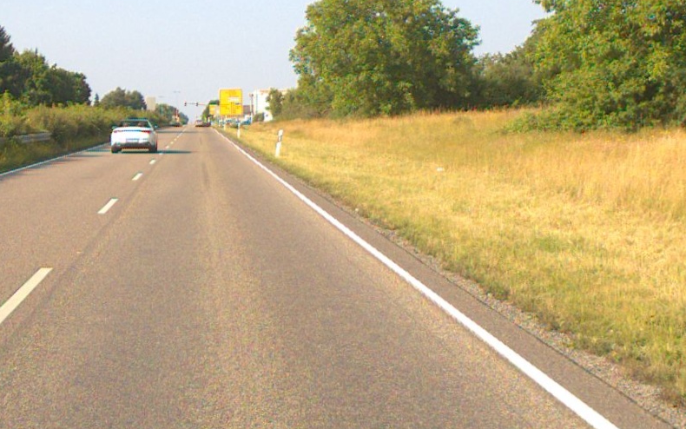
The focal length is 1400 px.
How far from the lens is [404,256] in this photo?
15952 mm

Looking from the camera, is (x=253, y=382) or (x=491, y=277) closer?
(x=253, y=382)

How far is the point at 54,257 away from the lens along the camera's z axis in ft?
49.5

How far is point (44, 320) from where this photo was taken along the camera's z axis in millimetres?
10537

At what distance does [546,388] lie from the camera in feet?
27.0

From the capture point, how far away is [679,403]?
816 cm

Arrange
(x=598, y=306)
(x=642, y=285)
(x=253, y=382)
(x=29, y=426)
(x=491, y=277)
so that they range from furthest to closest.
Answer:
(x=491, y=277)
(x=642, y=285)
(x=598, y=306)
(x=253, y=382)
(x=29, y=426)

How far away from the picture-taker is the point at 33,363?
8.69 meters

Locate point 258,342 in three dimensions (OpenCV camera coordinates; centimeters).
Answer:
(-58, 83, 956)

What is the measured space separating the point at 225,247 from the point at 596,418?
940cm

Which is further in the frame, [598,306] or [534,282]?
[534,282]

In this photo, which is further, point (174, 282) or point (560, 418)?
point (174, 282)

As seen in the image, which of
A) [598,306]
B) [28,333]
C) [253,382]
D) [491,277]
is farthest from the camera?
[491,277]

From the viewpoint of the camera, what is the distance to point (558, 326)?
36.2 ft

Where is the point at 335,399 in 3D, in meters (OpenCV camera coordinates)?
(-0.04, 0.97, 7.83)

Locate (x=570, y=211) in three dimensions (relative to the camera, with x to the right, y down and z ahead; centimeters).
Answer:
(386, -6, 2426)

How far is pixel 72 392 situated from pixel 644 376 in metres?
3.53

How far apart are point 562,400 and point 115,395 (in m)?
2.47

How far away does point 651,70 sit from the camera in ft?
165

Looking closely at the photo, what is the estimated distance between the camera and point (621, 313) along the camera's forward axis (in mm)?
11848

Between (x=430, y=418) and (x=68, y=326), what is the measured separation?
3.85m

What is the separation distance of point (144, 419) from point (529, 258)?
908 centimetres

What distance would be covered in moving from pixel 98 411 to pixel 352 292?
5471 millimetres
